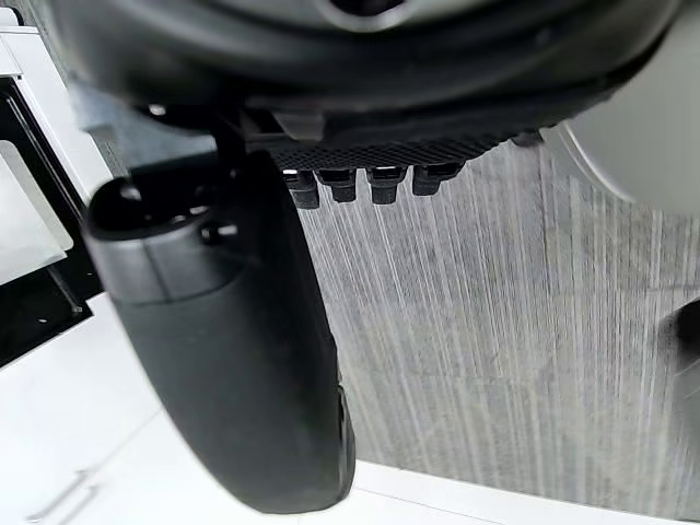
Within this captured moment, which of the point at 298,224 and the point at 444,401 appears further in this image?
the point at 444,401

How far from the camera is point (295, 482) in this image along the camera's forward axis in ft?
0.24

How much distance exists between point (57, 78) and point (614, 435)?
175.7 cm

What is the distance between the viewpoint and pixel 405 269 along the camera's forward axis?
32.33 inches

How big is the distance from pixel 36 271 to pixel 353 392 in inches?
34.54

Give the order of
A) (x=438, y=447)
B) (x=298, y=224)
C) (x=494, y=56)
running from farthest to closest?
(x=438, y=447)
(x=298, y=224)
(x=494, y=56)

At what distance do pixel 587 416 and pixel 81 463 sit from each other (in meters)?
1.32

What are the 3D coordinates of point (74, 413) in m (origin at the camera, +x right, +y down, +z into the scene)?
(-0.755, 0.391, 0.870)

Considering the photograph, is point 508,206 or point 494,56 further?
point 508,206

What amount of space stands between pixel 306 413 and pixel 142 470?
127.7cm

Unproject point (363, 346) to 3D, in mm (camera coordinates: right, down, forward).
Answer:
(22, 237, 994)

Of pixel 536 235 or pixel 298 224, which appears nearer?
pixel 298 224

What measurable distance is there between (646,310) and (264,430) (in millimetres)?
834

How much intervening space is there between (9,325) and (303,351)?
0.77 m

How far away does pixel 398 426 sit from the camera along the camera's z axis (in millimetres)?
1099

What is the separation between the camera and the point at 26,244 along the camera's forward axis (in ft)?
1.85

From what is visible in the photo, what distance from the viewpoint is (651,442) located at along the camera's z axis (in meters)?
0.77

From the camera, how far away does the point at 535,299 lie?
727 millimetres

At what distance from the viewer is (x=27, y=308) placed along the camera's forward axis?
1.889 ft

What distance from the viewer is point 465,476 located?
1.07m

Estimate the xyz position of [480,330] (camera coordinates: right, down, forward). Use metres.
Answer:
(0.309, 0.156, 0.816)

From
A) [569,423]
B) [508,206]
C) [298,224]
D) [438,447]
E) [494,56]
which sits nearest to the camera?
[494,56]

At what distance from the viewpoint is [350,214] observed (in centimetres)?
80.6
